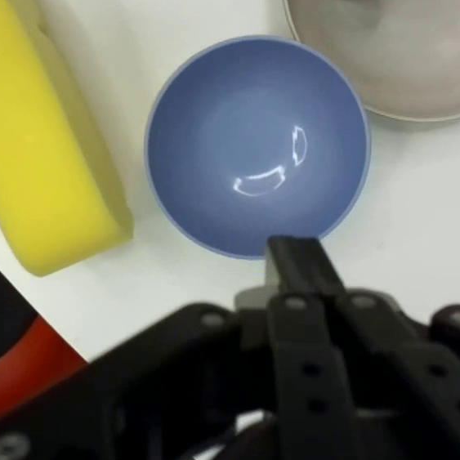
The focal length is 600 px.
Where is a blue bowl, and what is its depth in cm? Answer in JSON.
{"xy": [257, 127], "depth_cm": 46.1}
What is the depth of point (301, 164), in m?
0.456
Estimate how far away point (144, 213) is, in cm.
50.2
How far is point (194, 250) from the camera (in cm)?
51.1
